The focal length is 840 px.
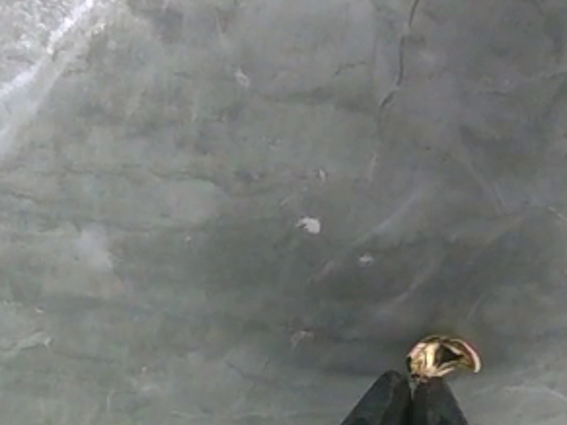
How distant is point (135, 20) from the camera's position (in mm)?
121

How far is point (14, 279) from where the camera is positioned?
14.5 cm

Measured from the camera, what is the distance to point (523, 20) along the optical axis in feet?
0.38

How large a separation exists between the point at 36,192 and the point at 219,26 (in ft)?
0.13

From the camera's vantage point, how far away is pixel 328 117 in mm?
126

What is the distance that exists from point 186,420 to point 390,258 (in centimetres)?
5.2

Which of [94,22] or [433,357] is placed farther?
[433,357]

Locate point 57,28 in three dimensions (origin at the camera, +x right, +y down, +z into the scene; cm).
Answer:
(-2.9, -2.4, 12.2)

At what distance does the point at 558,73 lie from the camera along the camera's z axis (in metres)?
0.12

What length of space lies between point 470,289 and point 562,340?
22 mm

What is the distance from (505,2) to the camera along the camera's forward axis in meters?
0.12

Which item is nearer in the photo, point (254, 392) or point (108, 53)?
point (108, 53)

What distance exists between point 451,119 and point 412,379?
5.2 centimetres

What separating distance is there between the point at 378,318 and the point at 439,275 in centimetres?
1.4

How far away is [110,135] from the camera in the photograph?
130 mm

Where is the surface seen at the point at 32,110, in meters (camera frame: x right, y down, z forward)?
(-0.034, -0.014, 0.129)

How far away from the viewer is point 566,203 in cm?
13.2

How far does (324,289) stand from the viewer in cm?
14.3

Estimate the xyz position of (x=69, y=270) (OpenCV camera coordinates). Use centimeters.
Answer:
(-3.3, 1.0, 14.4)

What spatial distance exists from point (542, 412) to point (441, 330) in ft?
0.10
